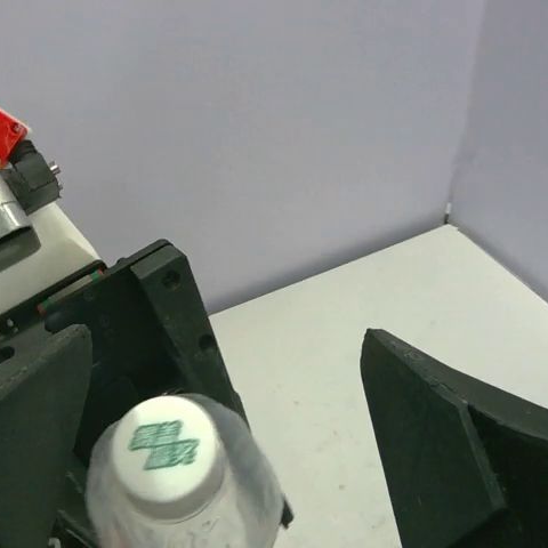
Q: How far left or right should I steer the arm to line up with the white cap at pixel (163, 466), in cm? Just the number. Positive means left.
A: 1.6
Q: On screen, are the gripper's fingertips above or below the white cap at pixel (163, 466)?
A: above
